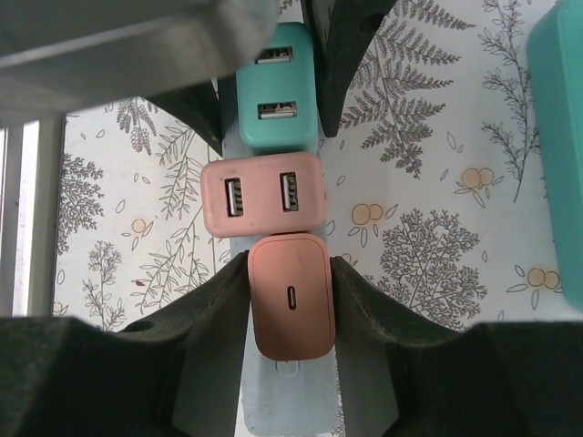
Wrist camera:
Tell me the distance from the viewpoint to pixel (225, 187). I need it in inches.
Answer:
4.5 in from the camera.
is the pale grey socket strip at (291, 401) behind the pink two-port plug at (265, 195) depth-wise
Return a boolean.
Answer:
True
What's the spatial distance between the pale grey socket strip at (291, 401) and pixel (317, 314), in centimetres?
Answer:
About 7.0 cm apart.
